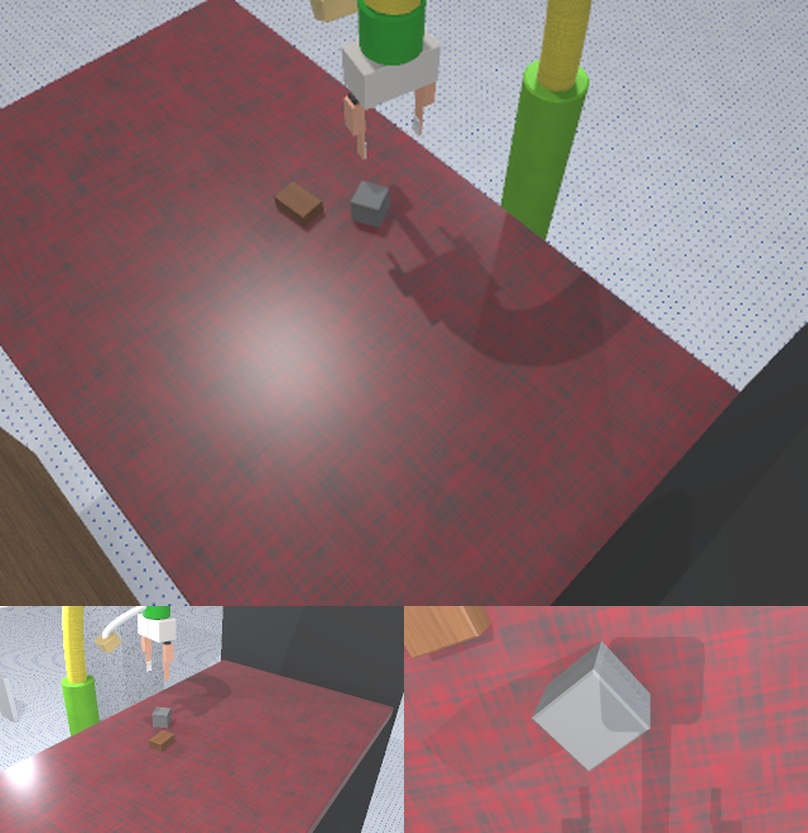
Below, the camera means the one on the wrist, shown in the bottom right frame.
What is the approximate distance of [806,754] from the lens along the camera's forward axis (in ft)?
0.78

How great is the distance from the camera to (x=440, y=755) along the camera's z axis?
0.846 ft

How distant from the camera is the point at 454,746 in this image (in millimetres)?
254

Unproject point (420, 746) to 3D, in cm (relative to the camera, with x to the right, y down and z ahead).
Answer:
(-9.9, 1.4, 25.6)

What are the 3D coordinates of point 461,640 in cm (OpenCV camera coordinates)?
(-6.2, -3.4, 20.2)

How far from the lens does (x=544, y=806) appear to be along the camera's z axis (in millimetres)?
269

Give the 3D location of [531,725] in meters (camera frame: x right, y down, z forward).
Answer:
(-0.038, 0.003, 0.243)

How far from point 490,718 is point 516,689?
0.02 m

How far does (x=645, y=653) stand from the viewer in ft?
0.71

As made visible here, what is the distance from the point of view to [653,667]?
0.726 feet

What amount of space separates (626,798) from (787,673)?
0.362 ft

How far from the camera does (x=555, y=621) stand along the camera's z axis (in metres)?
0.21

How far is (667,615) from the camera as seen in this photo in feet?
0.68

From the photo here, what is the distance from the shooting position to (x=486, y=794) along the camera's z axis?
0.881ft
